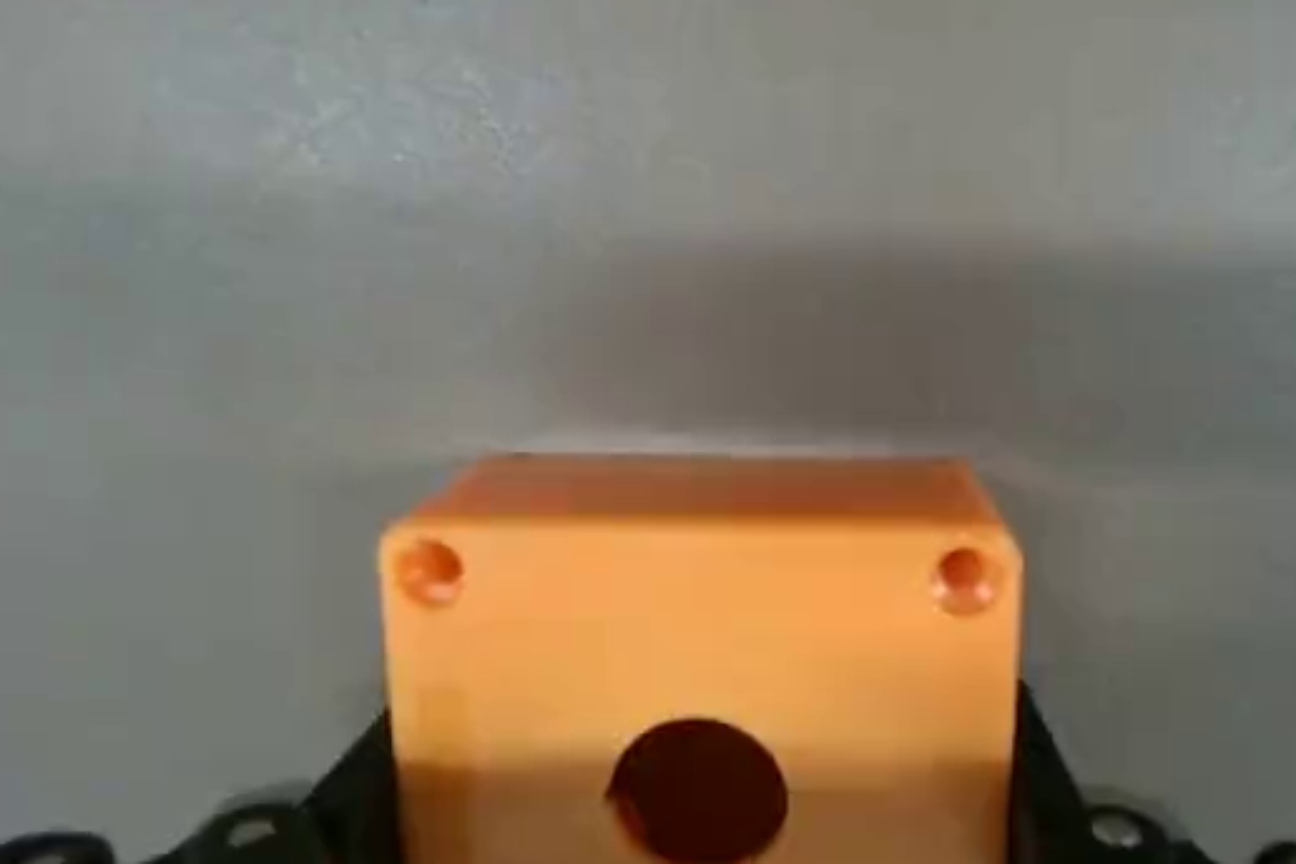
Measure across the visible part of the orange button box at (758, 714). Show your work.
Real size ~ 7.3 cm
Endpoints: (390, 714), (1013, 714)
Size in pixels = 1013 - 390 = 623 px
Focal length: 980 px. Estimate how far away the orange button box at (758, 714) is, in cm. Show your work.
Distance = focal length * real size / size in pixels = 980 * 7.3 / 623 = 11.5 cm
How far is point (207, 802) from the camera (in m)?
0.156
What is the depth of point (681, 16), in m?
0.135
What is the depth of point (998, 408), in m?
0.143
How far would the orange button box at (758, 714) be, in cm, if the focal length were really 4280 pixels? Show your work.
Distance = focal length * real size / size in pixels = 4280 * 7.3 / 623 = 50.2 cm
